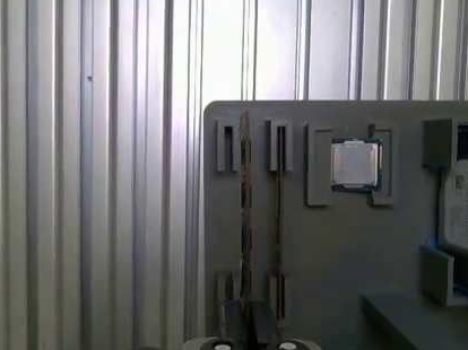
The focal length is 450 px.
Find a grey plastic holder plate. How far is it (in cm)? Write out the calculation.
Pixel: (349, 244)
Endpoints: (344, 102), (344, 348)
Apparent size = 348 - 102 = 246 px
Actual size ≈ 18.3 cm
Distance from the camera = focal length * actual size / apparent size = 450 * 18.3 / 246 = 33.5 cm
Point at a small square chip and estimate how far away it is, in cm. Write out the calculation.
Pixel: (354, 157)
Endpoints: (356, 139), (356, 190)
Apparent size = 190 - 139 = 51 px
Actual size ≈ 3.6 cm
Distance from the camera = focal length * actual size / apparent size = 450 * 3.6 / 51 = 31.8 cm
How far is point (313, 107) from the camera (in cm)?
32.1
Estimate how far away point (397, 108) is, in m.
0.322
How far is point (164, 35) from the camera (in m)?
0.323
